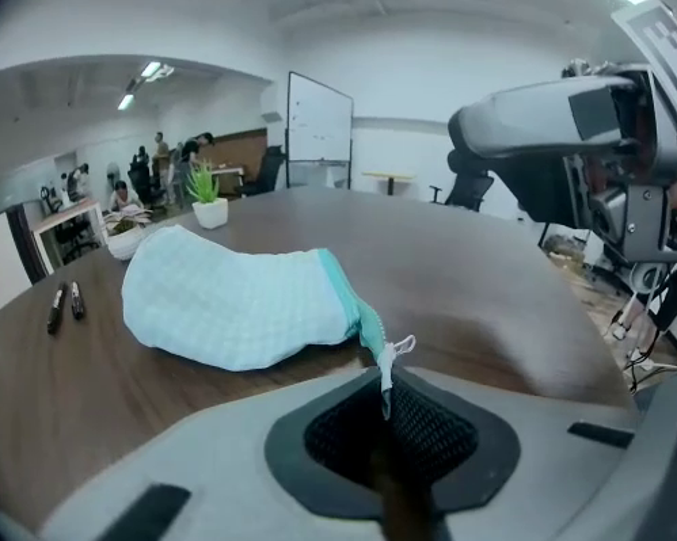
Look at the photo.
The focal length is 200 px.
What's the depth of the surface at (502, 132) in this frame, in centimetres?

5.2 cm.

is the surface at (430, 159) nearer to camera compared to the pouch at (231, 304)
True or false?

False.

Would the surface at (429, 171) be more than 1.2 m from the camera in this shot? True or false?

True.

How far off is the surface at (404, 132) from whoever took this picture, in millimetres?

2337 mm.

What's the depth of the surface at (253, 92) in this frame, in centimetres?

296.5 cm.

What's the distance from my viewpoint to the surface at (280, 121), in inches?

116.8 in.

